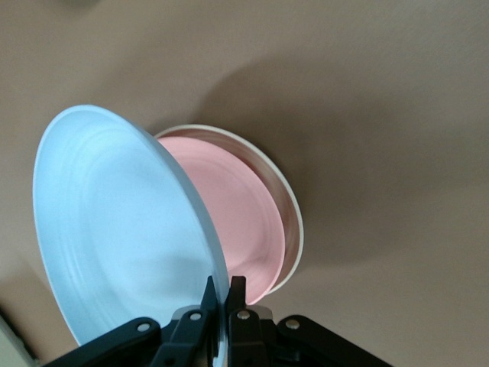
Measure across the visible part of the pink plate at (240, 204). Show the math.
Physical size ≈ 14.8 cm
Opposite edges: (200, 140), (274, 282)
Size in pixels = √((274 - 200)² + (282 - 140)²) = 160 px
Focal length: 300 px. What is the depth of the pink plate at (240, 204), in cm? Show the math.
Depth = focal length · physical size / size in pixels = 300 · 14.8 / 160 = 27.8 cm
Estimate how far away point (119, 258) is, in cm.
22.8
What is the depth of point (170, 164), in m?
0.146
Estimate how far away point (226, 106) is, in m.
0.269
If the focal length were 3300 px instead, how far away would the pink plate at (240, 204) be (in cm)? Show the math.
Depth = focal length · physical size / size in pixels = 3300 · 14.8 / 160 = 305.2 cm
